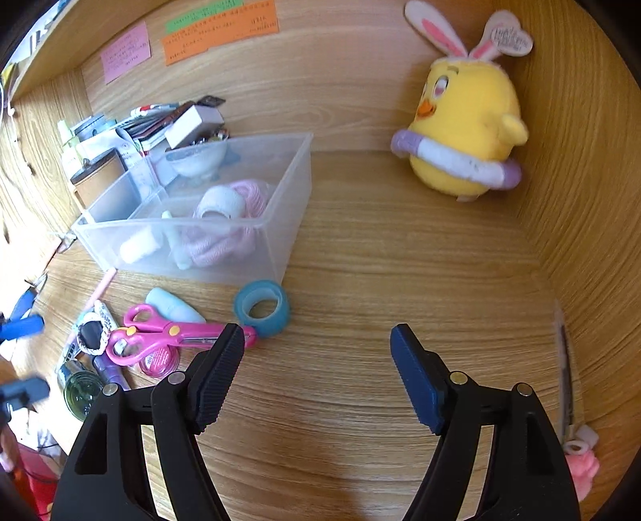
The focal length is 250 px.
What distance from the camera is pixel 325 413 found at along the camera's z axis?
12.9cm

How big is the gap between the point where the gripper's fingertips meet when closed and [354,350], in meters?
0.041

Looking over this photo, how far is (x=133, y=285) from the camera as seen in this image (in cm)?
21.4

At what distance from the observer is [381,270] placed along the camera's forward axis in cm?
19.9

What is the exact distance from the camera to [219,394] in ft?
0.250

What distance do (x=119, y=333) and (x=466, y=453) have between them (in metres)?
0.222

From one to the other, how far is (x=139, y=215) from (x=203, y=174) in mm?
112

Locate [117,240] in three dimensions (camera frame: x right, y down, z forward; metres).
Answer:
(-0.189, -0.025, 0.180)

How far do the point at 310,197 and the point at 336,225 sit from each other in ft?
0.202

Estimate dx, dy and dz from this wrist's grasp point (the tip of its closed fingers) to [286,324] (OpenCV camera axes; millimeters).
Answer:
(-22, 5, 45)

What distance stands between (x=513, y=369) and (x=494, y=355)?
0.021 m

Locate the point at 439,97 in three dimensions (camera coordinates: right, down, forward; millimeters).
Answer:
(127, -173, 186)

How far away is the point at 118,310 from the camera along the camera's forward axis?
0.628 ft

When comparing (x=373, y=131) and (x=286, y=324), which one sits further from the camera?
(x=373, y=131)

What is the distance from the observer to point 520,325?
146 millimetres

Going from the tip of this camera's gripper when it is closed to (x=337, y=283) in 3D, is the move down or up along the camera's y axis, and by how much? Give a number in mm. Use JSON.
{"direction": "up", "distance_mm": 23}

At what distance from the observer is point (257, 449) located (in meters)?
0.114

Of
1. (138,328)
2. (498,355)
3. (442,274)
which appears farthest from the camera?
(442,274)

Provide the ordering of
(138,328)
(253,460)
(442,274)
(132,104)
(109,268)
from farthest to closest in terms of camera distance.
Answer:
1. (132,104)
2. (109,268)
3. (442,274)
4. (138,328)
5. (253,460)

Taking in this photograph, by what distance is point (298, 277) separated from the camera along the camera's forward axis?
0.661 ft

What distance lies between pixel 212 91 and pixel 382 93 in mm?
270

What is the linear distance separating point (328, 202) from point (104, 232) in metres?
0.242

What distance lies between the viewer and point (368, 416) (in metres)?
0.125

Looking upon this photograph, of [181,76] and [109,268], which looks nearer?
[109,268]

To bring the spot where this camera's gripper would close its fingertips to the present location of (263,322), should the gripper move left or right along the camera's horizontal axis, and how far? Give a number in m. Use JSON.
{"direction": "left", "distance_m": 0.036}

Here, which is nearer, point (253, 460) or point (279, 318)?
point (253, 460)

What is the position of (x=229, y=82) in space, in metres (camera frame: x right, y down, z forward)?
(-0.136, -0.292, 0.296)
